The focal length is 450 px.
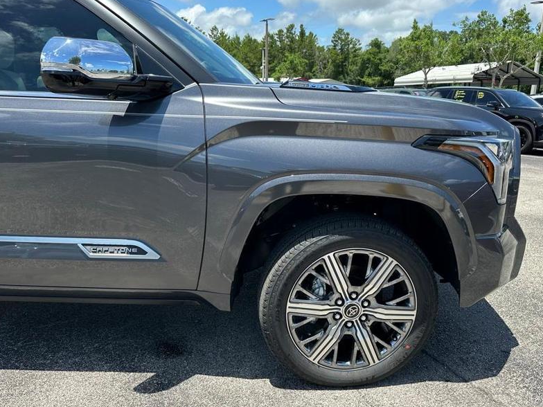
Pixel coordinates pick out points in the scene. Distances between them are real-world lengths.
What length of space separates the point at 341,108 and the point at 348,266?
73 centimetres

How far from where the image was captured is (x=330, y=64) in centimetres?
7462

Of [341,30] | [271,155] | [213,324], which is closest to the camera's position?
[271,155]

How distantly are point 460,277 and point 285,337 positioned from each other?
34.5 inches

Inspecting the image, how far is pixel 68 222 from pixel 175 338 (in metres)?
1.01

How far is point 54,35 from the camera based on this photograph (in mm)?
2171

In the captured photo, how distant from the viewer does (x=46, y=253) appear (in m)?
2.04

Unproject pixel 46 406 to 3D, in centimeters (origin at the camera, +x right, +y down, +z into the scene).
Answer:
(-103, 93, 206)

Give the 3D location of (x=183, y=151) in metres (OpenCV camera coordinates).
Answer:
(-0.38, -0.23, 1.94)

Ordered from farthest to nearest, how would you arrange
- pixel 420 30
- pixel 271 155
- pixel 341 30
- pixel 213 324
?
1. pixel 341 30
2. pixel 420 30
3. pixel 213 324
4. pixel 271 155

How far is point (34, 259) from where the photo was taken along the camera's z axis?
205 cm

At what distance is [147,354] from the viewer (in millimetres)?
2480

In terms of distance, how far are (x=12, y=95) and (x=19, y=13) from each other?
43cm

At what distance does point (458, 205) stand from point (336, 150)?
60cm

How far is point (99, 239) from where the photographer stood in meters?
2.02

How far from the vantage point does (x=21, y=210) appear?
2016 mm

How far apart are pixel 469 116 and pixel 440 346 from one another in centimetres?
134

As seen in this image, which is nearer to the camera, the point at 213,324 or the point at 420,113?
the point at 420,113

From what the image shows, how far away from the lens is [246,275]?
3518mm

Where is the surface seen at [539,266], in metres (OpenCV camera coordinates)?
(2.33, 0.55, 3.83)

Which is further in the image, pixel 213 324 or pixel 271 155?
pixel 213 324

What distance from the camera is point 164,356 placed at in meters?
2.47

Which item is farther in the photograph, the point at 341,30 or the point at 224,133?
the point at 341,30
